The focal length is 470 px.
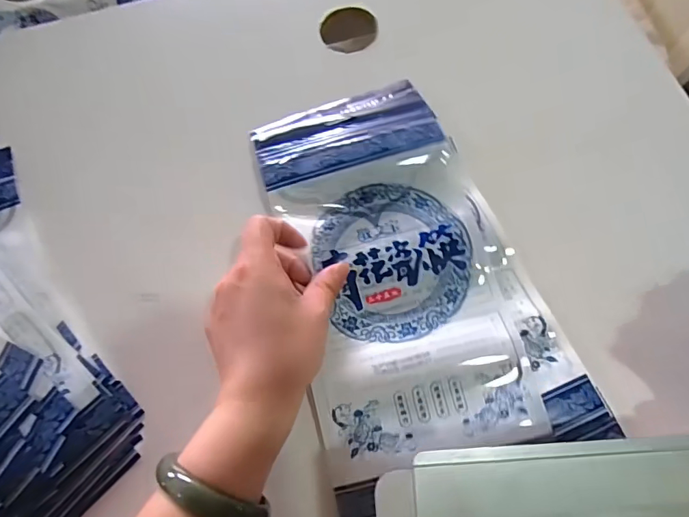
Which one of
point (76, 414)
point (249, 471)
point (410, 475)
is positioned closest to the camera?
point (410, 475)

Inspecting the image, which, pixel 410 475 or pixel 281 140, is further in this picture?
pixel 281 140

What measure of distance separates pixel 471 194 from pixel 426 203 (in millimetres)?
36

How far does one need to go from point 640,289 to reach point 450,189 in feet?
0.522

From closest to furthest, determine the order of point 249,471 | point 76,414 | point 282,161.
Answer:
1. point 249,471
2. point 76,414
3. point 282,161

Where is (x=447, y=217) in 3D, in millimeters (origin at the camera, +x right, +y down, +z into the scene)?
(80, -32, 366)

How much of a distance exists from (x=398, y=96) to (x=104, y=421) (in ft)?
1.121

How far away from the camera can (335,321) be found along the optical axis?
13.69 inches

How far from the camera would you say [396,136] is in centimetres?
38.3

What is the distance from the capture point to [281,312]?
0.282m

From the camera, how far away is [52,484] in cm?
29.4

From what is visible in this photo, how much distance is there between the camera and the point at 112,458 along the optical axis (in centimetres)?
32.0

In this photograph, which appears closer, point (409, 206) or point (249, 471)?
point (249, 471)

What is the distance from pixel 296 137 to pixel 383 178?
0.081 metres

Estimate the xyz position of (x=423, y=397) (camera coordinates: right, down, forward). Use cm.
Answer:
(5.4, 9.5, 32.1)

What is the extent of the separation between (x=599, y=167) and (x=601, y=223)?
2.16 inches

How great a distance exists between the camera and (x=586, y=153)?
41.0 centimetres

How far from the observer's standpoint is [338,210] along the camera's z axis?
14.67 inches

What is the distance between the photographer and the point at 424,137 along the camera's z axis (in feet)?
1.252

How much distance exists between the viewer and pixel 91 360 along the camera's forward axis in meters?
0.334

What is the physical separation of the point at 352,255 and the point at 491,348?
0.397 feet

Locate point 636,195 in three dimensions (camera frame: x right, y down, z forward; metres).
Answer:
(0.241, -0.052, 0.388)

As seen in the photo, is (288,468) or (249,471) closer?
(249,471)
